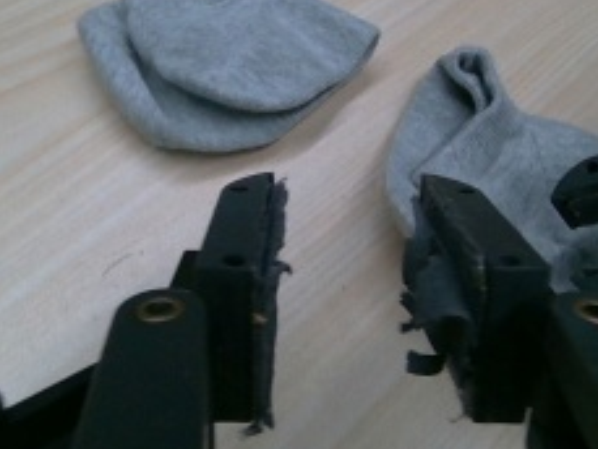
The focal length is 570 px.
**Question:** please estimate depth for the folded sock located at (228, 53)
**Answer:** The folded sock located at (228, 53) is at a depth of 180 mm.

**Question:** please estimate depth for the surface at (547, 69)
**Answer:** The surface at (547, 69) is at a depth of 210 mm.

**Question:** please estimate depth for the surface at (481, 116)
**Answer:** The surface at (481, 116) is at a depth of 174 mm.

**Question:** please estimate depth for the surface at (61, 45)
**Answer:** The surface at (61, 45) is at a depth of 191 mm.

**Question:** please estimate depth for the surface at (270, 6)
**Answer:** The surface at (270, 6) is at a depth of 192 mm.

